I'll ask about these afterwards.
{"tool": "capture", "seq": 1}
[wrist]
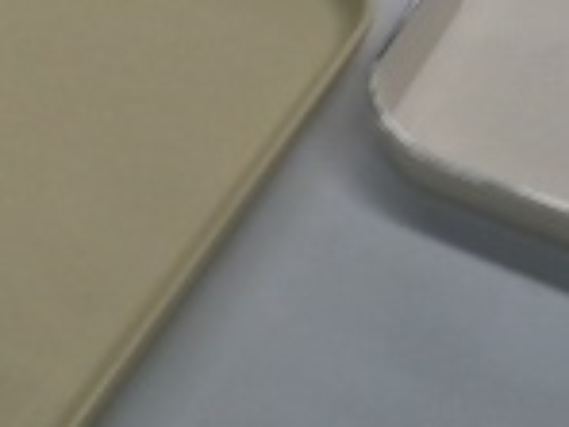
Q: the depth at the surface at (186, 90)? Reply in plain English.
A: That's 9.6 in.
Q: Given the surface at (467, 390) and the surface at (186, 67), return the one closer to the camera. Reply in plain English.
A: The surface at (467, 390), I think.
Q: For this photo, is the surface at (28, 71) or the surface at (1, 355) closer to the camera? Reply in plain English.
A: Pretty sure it's the surface at (1, 355).
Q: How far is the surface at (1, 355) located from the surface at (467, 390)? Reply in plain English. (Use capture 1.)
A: Straight line: 4.1 in.
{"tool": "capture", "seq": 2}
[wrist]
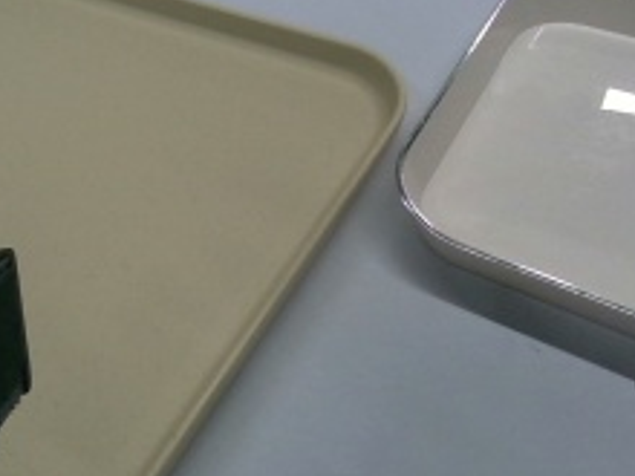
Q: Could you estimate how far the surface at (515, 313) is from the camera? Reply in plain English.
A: Close to 7.2 in.
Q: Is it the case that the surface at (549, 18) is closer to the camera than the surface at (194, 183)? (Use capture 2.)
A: No
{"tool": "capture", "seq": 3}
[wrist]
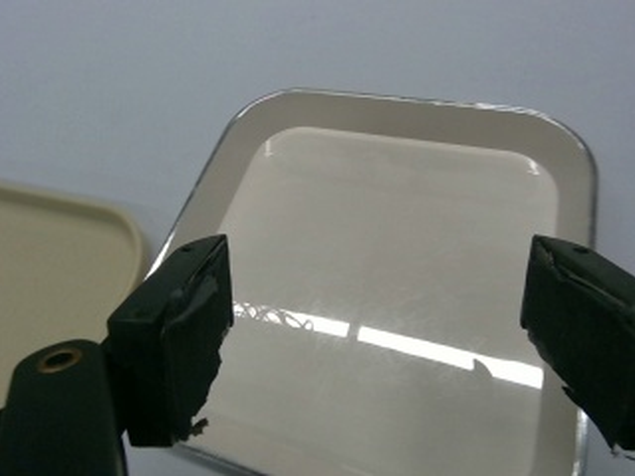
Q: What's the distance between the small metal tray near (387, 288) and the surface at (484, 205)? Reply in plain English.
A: approx 2.1 in
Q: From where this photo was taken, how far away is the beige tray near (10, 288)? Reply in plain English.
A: 7.8 in, roughly.
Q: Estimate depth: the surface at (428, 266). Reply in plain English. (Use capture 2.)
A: Maybe 7.6 in.
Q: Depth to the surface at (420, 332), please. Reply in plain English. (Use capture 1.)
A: Its depth is about 7.9 in.
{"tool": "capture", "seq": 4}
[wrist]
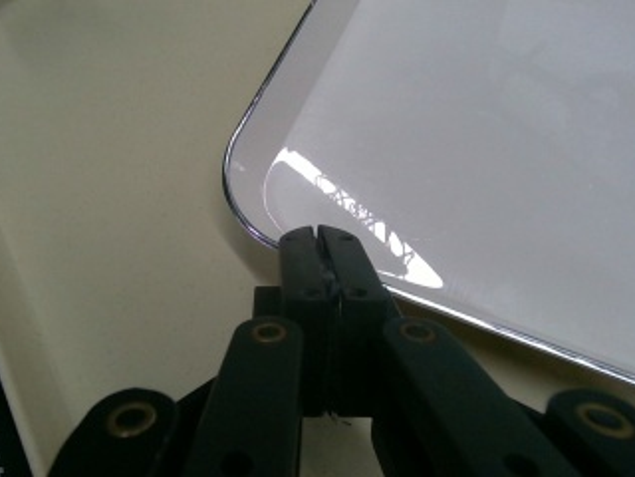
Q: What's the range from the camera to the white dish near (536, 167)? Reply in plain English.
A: Its depth is about 5.4 in.
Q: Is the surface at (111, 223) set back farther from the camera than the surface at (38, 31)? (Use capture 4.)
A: No
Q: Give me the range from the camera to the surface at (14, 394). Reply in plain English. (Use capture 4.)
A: Close to 4.4 in.
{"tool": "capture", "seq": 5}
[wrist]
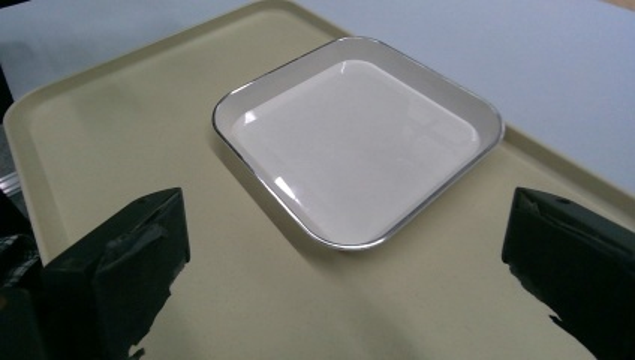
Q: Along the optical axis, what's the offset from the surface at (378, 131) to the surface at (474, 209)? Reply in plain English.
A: Around -1.6 in, I think.
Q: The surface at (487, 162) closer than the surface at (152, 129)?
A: Yes
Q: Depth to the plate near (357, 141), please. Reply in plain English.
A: That's 8.8 in.
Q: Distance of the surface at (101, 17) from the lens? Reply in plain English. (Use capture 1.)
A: The depth is 10.3 in.
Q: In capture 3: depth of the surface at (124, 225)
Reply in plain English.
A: The surface at (124, 225) sits about 7.6 in away.
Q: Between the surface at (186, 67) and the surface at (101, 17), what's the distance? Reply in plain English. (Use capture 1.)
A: My estimate is 1.4 in.
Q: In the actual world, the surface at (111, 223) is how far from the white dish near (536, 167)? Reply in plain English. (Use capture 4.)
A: Best guess: 5.5 in.
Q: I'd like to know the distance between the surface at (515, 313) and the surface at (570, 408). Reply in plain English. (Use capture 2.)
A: Looks like 1.2 in.
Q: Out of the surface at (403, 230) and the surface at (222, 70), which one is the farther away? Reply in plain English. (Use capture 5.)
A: Probably the surface at (222, 70).
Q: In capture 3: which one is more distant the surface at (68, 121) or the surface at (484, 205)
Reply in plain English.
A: The surface at (68, 121) is further.
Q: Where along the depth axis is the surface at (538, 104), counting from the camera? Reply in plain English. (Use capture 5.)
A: Somewhere near 9.5 in.
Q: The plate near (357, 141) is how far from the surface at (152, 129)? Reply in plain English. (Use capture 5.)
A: Roughly 6.0 in in a straight line.
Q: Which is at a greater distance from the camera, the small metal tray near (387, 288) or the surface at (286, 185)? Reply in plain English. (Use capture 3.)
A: The surface at (286, 185), I'd say.
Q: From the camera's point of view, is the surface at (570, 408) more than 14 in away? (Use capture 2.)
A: No
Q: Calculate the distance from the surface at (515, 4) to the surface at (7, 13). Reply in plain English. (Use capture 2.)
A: About 8.9 in, straight-line.
